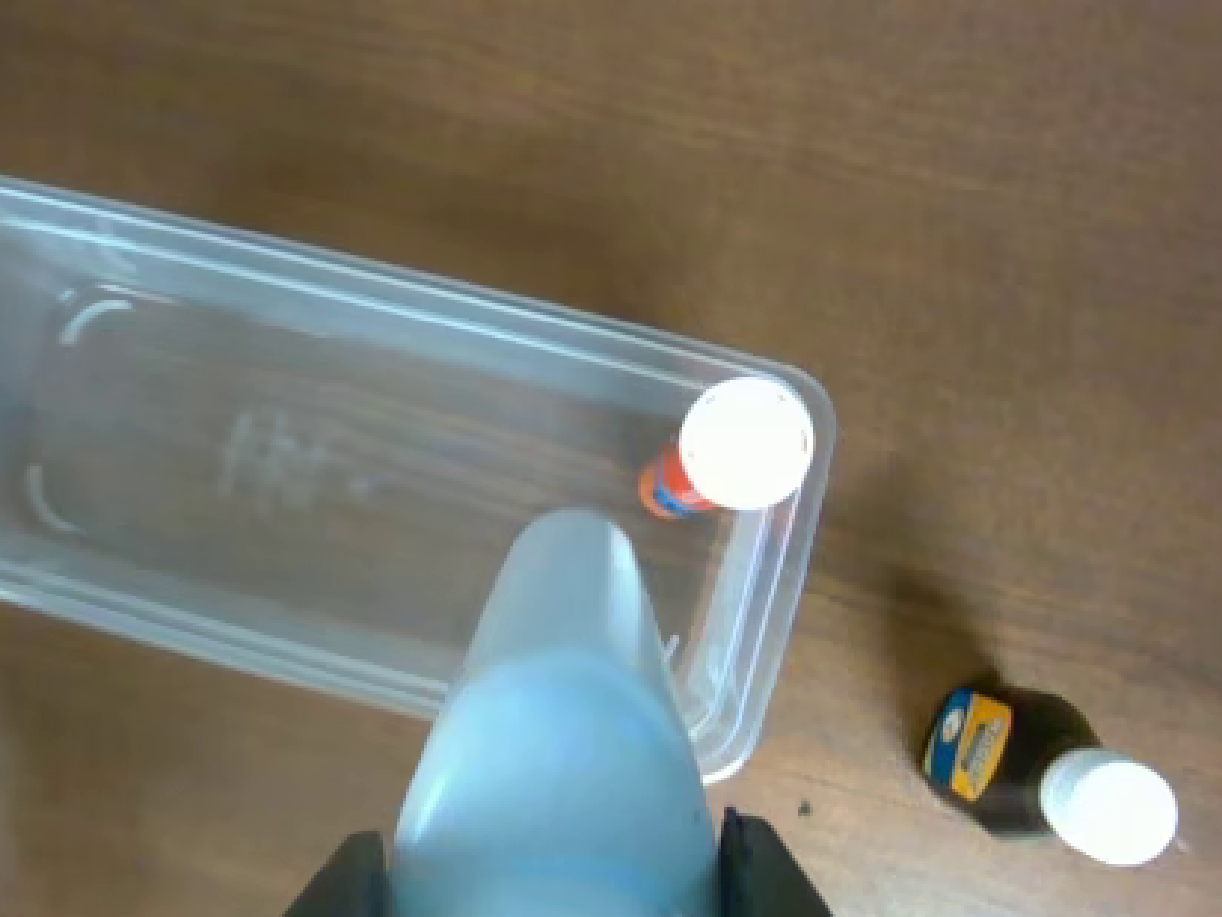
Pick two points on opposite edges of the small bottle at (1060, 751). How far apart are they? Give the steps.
Real size ≈ 4.3 cm
Opposite edges: (1038, 831), (1072, 708)
Size in the image = √((1072 − 1038)² + (831 − 708)²) = 128 px
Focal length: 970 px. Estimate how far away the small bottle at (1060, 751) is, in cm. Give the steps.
Depth = focal length × real size / size in the image = 970 × 4.3 / 128 = 32.6 cm
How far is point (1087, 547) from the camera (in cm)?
38.2
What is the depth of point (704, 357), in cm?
29.7
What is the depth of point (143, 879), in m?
0.408
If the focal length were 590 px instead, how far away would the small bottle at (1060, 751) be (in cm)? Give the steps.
Depth = focal length × real size / size in the image = 590 × 4.3 / 128 = 19.8 cm
